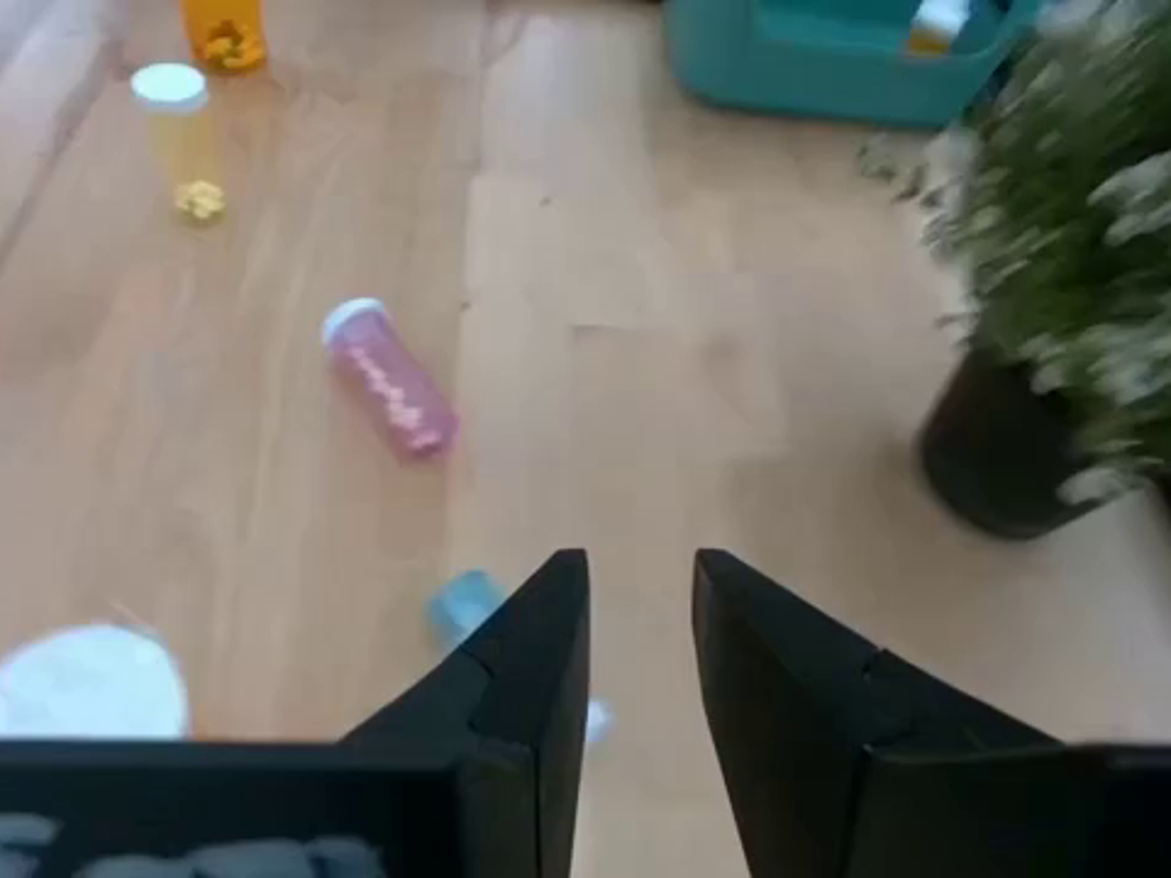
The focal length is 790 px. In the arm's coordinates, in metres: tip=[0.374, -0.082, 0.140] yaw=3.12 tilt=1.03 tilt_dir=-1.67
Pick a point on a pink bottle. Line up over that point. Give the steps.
Pink bottle: at (389, 379)
Where the gripper would land: (533, 826)
Error right in the picture ≈ -0.060 m
Error up in the picture ≈ 0.153 m
Picture right, in the arm's axes = (cos(yaw), sin(yaw)) = (cos(3.12), sin(3.12)) = (-1.000, 0.022)
Picture up, in the arm's axes = (-sin(yaw), cos(yaw)) = (-0.022, -1.000)
Move = error right · picture right + error up · picture up = -0.060 · (-1.000, 0.022) + 0.153 · (-0.022, -1.000) = (0.057, -0.154) m
Goal = tip + move = (0.374, -0.082) + (0.057, -0.154) = (0.431, -0.236) m
Distance to move = √(0.057² + (-0.154)²) = 0.164 m
Lined up already (within 0.02 m)? 0.164 ≥ 0.02, so no
